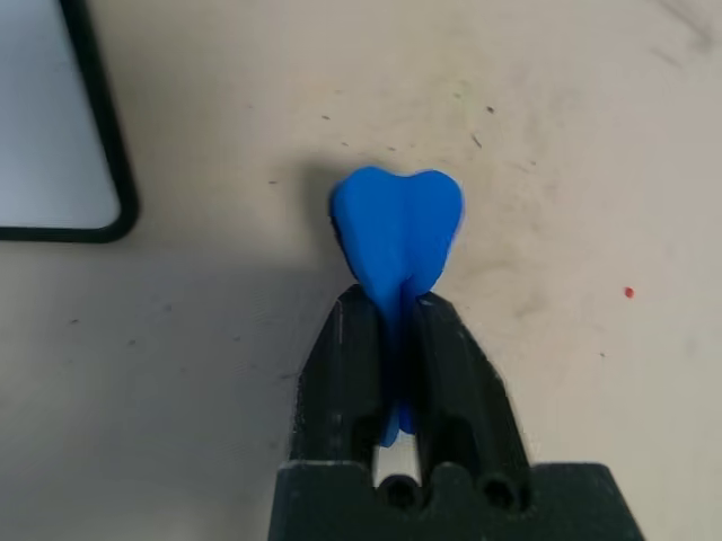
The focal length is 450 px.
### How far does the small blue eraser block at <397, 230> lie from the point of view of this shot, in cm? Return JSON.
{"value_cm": 11.0}

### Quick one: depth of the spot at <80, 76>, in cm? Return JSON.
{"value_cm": 10.9}

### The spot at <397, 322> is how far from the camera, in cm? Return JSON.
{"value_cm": 10.9}

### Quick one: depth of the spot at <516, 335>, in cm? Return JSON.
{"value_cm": 13.0}

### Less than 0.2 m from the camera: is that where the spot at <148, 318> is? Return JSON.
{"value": true}

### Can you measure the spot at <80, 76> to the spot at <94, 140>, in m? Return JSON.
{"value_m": 0.016}

